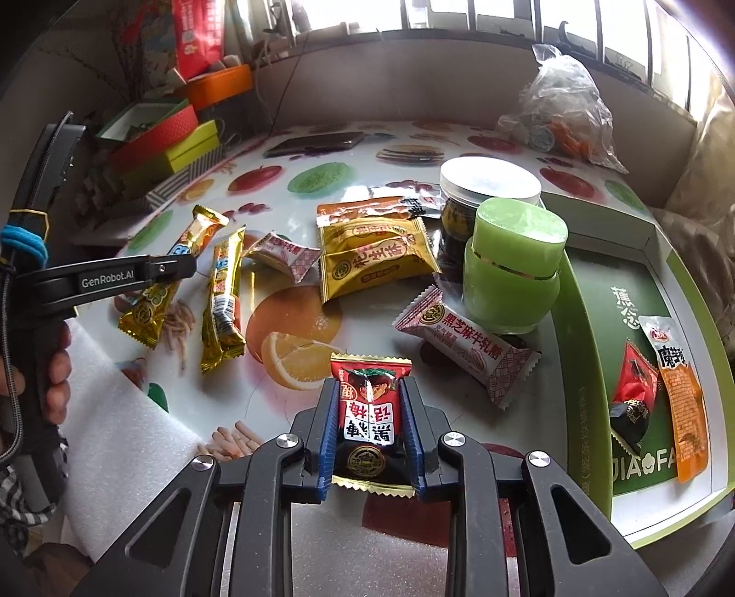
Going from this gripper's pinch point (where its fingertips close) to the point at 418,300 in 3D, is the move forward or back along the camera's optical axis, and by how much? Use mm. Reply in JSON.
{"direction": "forward", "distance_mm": 28}

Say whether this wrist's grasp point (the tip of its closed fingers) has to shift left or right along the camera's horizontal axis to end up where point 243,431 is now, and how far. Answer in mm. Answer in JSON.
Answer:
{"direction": "left", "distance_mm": 67}

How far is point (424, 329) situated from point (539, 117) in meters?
0.455

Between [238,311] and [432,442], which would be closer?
[432,442]

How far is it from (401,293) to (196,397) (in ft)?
0.478

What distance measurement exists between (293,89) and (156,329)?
0.642 meters

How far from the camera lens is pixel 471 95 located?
16.50 inches

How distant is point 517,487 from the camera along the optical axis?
0.201 ft

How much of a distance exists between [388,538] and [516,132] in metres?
0.546

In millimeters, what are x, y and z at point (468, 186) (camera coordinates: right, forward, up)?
(60, 147, 74)

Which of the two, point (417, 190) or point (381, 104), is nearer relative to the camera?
point (417, 190)

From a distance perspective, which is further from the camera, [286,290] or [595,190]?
[595,190]

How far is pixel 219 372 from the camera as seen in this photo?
156 mm

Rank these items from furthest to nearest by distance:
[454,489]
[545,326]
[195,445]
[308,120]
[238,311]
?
1. [308,120]
2. [238,311]
3. [545,326]
4. [195,445]
5. [454,489]

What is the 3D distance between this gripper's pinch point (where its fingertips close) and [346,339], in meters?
0.040

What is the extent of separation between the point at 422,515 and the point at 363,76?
27.66 inches

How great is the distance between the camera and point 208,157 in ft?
1.534

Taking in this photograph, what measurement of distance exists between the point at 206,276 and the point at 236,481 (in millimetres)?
202

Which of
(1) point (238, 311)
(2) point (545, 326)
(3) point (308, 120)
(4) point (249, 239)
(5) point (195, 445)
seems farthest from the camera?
(3) point (308, 120)

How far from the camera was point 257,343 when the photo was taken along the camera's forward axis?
0.166 meters

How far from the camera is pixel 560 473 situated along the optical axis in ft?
0.183

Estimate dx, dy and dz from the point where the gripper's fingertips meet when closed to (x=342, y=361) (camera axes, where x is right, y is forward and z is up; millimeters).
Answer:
(-12, 2, 14)

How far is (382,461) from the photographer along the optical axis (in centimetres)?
9.6

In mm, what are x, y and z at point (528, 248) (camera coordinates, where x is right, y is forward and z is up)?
(69, 105, 27)

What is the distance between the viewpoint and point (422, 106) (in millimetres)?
475

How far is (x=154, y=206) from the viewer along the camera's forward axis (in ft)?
1.267

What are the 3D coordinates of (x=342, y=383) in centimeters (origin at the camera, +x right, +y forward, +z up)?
(-1.0, 12.0, -3.1)
